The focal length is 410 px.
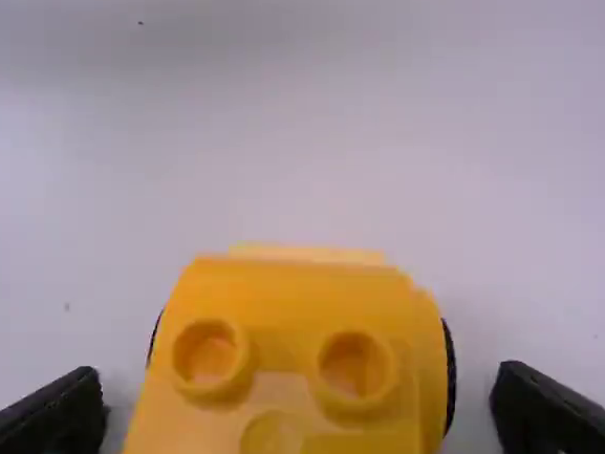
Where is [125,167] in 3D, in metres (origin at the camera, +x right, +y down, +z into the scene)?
(-0.066, -0.022, 0.153)

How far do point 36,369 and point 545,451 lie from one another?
119mm

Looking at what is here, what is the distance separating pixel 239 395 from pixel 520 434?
5.8cm

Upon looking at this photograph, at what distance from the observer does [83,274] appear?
0.125m

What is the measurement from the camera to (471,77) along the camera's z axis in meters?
0.180

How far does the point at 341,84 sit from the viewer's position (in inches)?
7.08

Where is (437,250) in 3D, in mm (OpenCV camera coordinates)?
(42, 7, 127)

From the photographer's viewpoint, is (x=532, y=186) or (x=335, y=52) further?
(x=335, y=52)

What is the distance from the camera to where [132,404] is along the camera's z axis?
0.331 feet

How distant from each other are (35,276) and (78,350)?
32mm

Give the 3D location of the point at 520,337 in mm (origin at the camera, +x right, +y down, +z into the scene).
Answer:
(58, 29, 109)

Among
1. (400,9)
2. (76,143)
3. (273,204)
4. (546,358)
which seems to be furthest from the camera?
(400,9)

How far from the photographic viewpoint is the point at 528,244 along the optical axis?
12.7cm

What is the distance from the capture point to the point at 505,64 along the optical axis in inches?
7.30

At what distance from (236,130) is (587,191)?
0.419 feet

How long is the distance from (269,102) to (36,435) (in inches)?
5.58

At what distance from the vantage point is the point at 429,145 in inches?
6.11

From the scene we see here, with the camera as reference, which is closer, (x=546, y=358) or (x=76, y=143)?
(x=546, y=358)

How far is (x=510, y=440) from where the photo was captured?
8.4 cm

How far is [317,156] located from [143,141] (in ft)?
0.228

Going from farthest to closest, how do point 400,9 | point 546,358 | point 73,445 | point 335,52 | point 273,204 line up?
point 400,9 > point 335,52 > point 273,204 > point 546,358 > point 73,445

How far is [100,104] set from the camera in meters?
0.177

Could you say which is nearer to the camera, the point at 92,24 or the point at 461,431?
the point at 461,431
